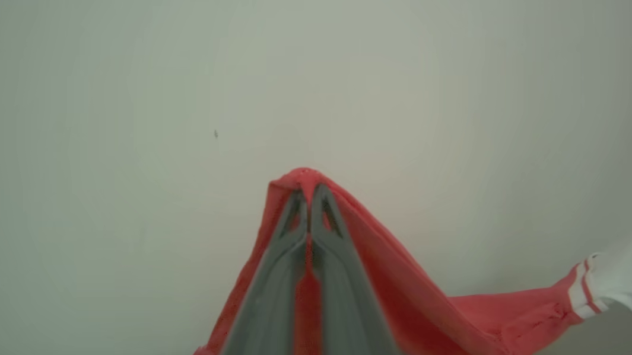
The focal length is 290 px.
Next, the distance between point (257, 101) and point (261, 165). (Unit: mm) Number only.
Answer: 77
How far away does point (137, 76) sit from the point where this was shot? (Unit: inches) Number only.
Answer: 11.4
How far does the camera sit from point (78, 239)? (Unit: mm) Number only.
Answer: 298
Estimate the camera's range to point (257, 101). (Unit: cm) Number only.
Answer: 34.2
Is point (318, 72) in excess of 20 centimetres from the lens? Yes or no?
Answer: Yes
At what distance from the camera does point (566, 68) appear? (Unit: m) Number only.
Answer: 0.583
